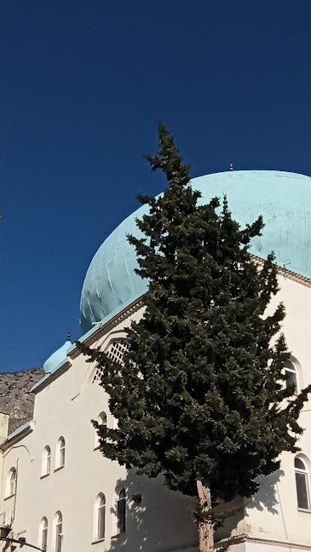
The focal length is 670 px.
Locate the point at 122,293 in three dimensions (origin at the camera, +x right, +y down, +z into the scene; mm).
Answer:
(-1213, 715, 24967)

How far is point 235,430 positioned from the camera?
13.6 metres

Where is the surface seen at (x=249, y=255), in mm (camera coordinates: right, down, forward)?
(2250, -435, 16451)

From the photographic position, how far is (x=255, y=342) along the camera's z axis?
1487cm

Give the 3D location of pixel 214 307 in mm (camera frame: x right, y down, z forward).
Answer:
(1355, 752, 15539)

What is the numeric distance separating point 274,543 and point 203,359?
578 cm

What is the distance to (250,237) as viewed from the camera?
16.5 metres

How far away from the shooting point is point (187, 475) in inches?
551

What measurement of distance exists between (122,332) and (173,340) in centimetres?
911

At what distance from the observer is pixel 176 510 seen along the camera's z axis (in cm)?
1865

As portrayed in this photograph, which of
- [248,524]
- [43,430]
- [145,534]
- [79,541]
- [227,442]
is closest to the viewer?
[227,442]

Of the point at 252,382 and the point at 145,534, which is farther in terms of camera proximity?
the point at 145,534

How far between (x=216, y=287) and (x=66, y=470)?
42.7 ft

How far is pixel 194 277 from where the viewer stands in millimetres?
15579

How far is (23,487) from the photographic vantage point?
94.2ft

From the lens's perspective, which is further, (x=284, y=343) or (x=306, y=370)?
(x=306, y=370)

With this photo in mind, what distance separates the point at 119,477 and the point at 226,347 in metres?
9.44

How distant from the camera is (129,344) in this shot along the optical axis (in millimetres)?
15878

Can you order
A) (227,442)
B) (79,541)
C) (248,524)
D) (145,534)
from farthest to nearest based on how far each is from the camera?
(79,541), (145,534), (248,524), (227,442)

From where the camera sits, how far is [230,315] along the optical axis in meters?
14.9

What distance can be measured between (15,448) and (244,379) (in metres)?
20.2

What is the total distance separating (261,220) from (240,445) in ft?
17.9

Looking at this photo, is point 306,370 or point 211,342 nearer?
point 211,342
